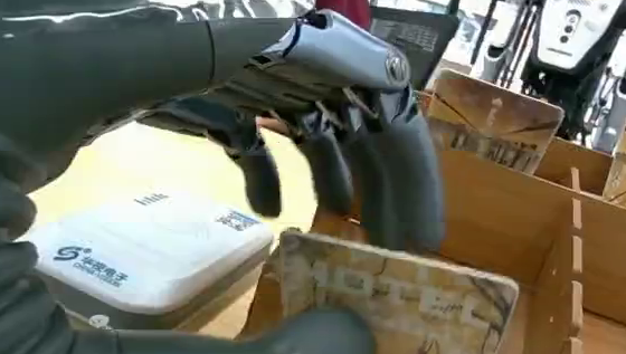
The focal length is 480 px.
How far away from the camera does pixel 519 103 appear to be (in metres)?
0.184

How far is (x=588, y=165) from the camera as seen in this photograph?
207 millimetres

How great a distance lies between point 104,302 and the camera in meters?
0.205

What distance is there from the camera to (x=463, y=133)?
0.201 meters
